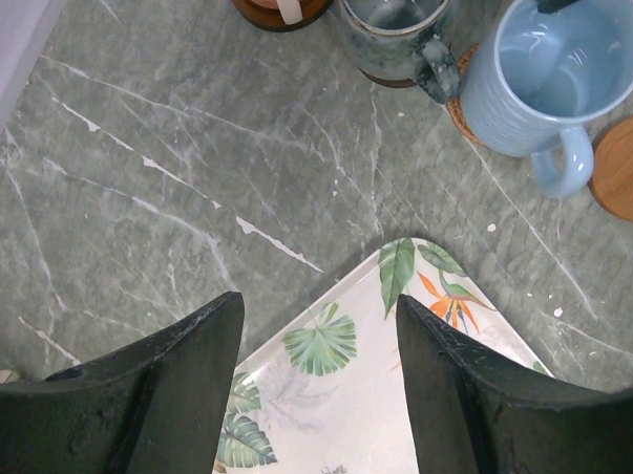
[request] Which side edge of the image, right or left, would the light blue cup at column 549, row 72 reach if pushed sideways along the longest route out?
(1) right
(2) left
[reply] 2
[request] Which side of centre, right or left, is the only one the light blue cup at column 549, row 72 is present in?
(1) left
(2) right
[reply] 2
